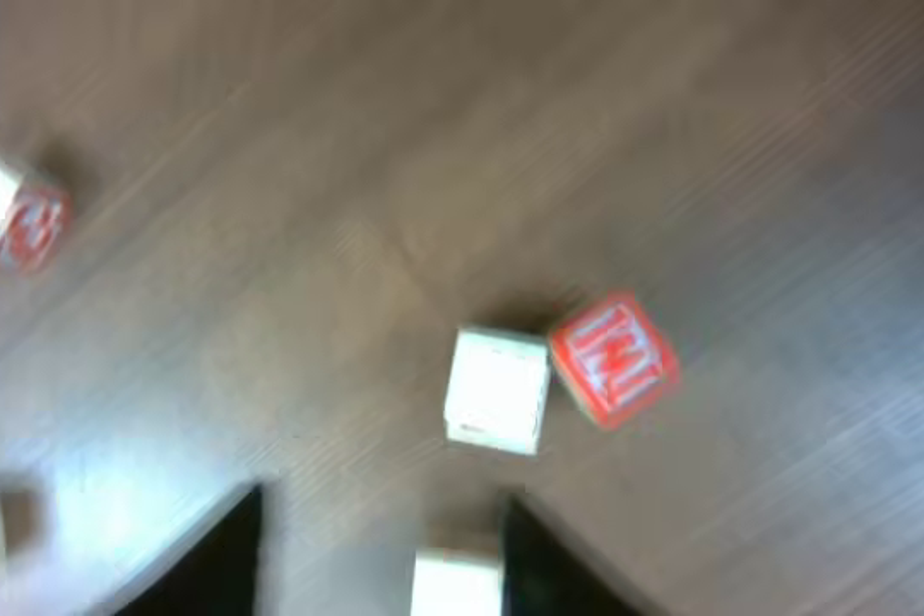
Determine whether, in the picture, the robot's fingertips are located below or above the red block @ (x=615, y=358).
Below

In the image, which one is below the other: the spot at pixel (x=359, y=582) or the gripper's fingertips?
The spot at pixel (x=359, y=582)

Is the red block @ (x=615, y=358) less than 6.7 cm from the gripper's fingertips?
Nope

